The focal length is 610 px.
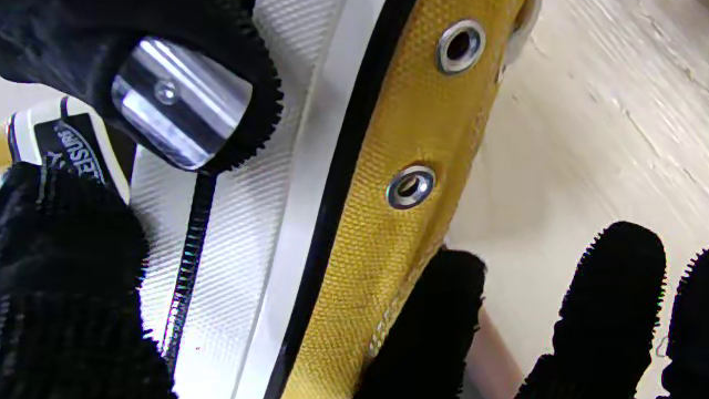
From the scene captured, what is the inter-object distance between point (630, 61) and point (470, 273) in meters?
0.099

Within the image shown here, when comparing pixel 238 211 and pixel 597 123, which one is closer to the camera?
pixel 238 211

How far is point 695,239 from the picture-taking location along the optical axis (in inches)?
7.00

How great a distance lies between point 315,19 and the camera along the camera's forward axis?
0.090 m

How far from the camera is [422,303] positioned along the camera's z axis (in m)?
0.122

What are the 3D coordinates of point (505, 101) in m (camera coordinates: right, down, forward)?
(0.071, -0.046, 0.275)

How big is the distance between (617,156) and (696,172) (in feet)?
0.130

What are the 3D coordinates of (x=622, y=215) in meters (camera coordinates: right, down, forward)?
(0.101, 0.006, 0.215)

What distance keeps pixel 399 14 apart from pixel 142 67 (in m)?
0.034

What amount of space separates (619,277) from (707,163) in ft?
0.255

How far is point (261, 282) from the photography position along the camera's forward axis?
117mm

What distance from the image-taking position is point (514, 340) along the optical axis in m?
0.420

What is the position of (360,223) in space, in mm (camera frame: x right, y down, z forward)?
(2, 4, 110)

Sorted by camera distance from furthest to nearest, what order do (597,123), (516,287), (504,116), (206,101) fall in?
1. (516,287)
2. (504,116)
3. (597,123)
4. (206,101)

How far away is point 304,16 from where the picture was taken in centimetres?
9.1

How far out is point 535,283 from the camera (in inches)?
13.19

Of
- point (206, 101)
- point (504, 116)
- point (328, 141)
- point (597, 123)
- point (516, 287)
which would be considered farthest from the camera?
point (516, 287)

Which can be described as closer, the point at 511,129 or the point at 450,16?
the point at 450,16

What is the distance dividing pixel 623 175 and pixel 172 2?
17.1 centimetres

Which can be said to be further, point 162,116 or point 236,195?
point 236,195

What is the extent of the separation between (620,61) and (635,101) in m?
0.014

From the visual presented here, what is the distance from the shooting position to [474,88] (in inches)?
3.92

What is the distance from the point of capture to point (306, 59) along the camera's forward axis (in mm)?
94
